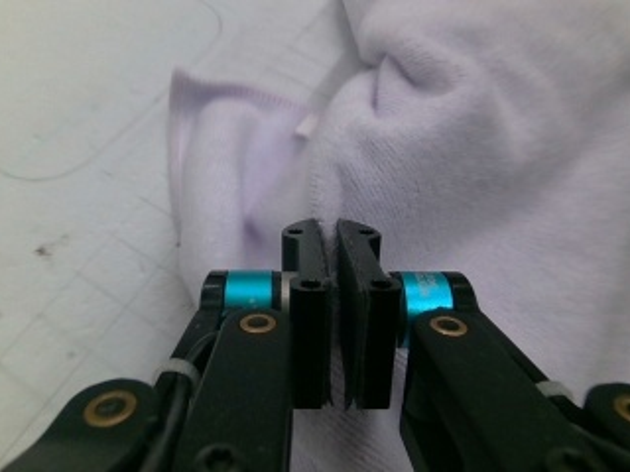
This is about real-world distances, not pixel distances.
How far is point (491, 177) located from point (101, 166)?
155 mm

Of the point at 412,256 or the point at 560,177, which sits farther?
the point at 560,177

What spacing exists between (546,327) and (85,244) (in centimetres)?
17.0

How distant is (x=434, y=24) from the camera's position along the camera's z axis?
0.164 meters

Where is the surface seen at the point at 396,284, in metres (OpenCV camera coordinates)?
(0.015, 0.009, 0.082)

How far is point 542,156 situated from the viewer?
0.162 meters

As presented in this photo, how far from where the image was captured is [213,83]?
20.3 centimetres

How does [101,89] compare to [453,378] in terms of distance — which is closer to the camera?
[453,378]

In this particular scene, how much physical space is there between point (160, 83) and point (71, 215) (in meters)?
0.080

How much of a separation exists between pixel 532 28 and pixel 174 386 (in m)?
0.176

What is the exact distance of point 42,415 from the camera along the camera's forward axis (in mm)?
131

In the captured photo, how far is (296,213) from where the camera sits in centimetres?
14.3

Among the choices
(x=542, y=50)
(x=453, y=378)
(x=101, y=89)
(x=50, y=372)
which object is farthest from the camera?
(x=101, y=89)

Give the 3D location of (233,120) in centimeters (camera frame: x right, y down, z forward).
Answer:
(-3.6, -5.0, 18.4)

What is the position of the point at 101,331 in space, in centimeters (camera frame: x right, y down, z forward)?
(-7.6, 3.4, 14.7)

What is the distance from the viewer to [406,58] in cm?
15.8

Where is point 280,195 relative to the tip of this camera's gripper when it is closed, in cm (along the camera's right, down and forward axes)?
(-1.5, -2.3, 4.7)

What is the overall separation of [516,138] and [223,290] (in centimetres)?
12.0

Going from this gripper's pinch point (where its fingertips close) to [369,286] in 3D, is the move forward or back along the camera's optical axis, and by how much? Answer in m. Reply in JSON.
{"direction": "back", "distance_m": 0.033}

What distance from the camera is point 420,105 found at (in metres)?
0.139

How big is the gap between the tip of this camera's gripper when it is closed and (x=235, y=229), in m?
0.049

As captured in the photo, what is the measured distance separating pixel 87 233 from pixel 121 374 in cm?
5.8

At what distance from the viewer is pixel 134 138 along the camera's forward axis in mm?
187

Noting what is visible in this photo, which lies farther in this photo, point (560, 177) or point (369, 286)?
point (560, 177)

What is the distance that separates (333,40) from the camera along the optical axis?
0.778 feet

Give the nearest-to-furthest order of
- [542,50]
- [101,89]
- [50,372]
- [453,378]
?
[453,378] < [50,372] < [542,50] < [101,89]

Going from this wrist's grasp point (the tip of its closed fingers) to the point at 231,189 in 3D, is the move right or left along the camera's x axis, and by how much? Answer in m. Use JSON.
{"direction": "left", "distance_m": 0.034}
